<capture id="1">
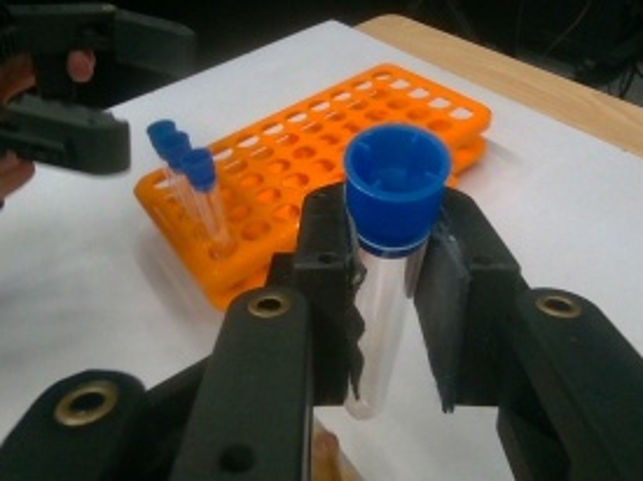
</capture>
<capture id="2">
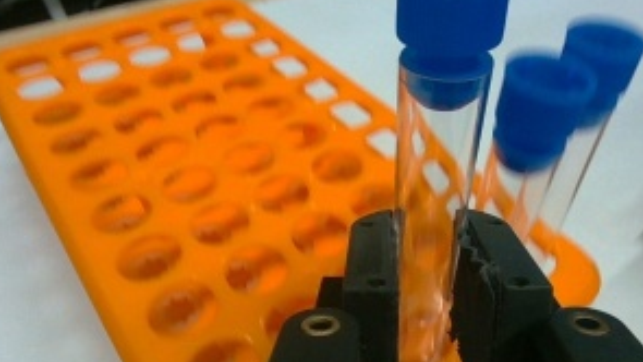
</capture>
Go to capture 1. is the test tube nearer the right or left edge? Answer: left
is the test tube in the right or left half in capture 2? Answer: right
